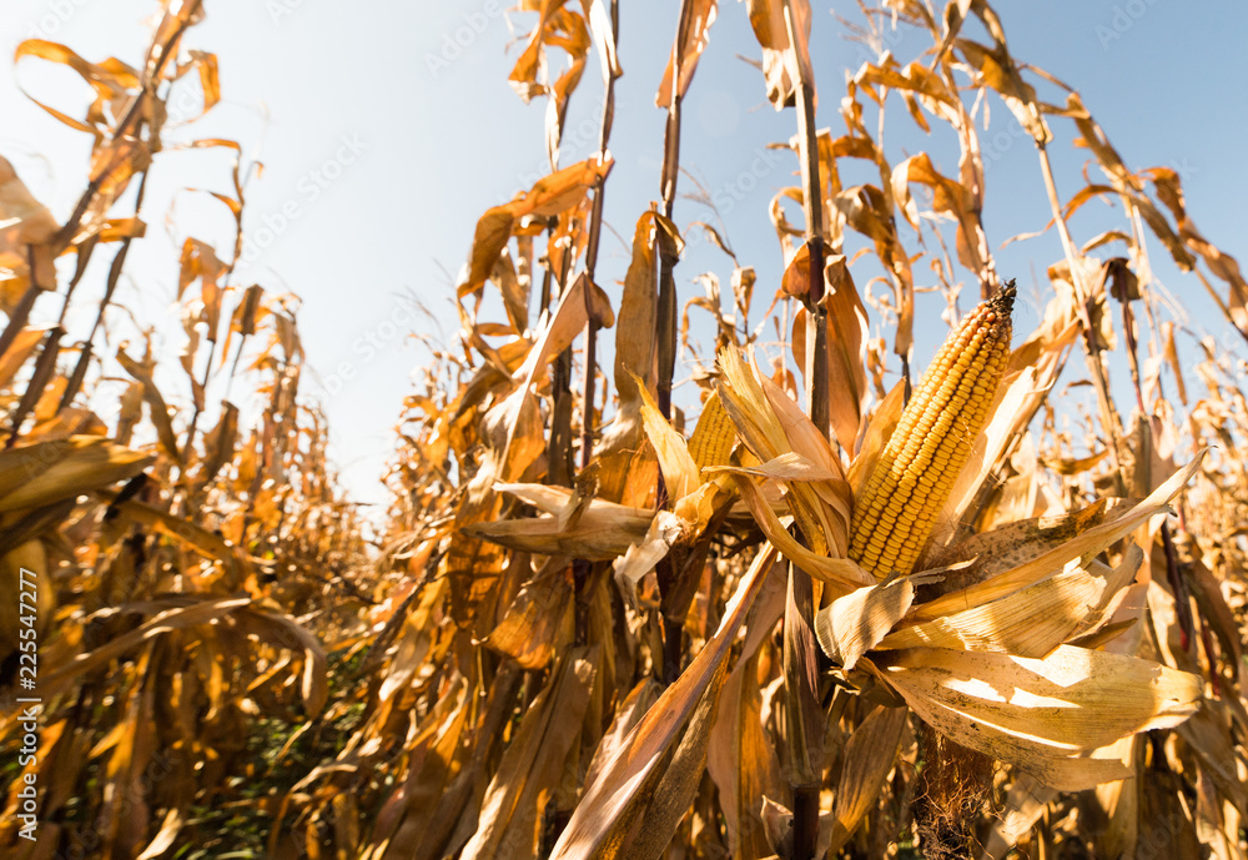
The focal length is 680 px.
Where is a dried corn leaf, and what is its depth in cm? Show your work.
Pixel: (1043, 705)
Edges: (889, 680), (1188, 715)
Size in the image = √((1188 - 889)² + (715 - 680)²) = 301 px
Real size ≈ 17.5 cm
Depth = focal length · real size / size in the image = 680 · 17.5 / 301 = 39.5 cm
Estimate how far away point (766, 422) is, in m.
0.474
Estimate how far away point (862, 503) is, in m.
0.508
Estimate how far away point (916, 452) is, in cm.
48.0
